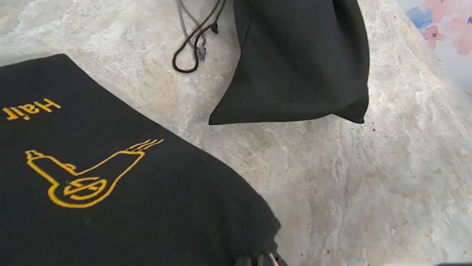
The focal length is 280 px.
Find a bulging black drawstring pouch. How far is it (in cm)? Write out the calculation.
Position in the image: (303, 64)
Opposite edges: (237, 34), (365, 34)
Span in the image = 365 - 237 = 128 px
True span: about 13.7 cm
Distance = focal length * true span / span in the image = 280 * 13.7 / 128 = 30.0 cm
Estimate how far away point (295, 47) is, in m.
0.286
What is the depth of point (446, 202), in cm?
40.4
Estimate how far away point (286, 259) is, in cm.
28.8
